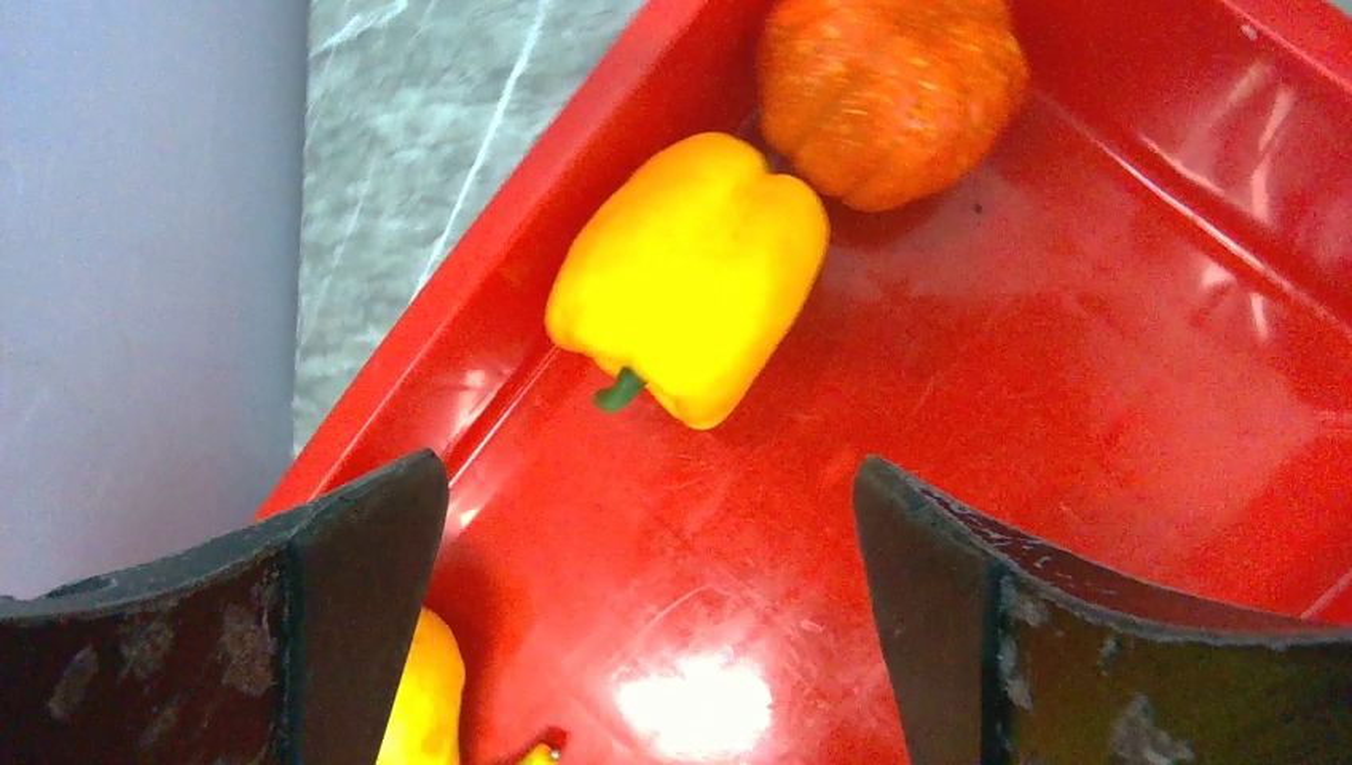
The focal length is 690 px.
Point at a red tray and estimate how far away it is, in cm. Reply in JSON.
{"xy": [1072, 335], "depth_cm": 23.2}
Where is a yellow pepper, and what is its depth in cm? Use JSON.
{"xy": [692, 263], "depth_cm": 18.9}
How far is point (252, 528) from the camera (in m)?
0.099
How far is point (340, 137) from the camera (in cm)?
28.7
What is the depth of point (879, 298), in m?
0.243
